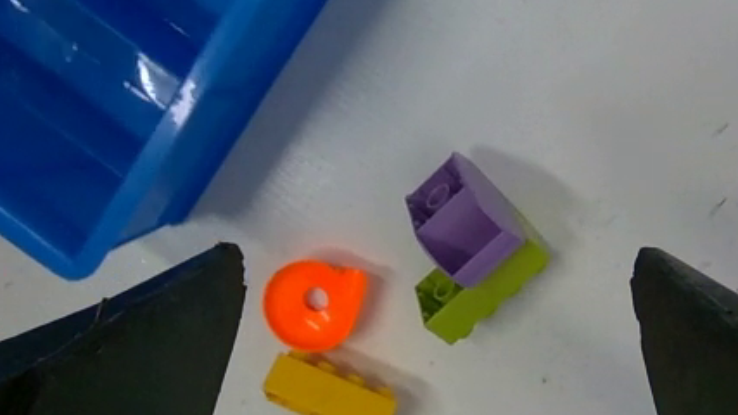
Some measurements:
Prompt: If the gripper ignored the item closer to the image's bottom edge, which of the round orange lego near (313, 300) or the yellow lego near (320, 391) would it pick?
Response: the round orange lego

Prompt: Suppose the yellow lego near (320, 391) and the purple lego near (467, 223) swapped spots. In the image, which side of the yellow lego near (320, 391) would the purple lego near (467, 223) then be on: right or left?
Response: left

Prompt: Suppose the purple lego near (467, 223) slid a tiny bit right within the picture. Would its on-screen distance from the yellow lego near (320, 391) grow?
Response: yes

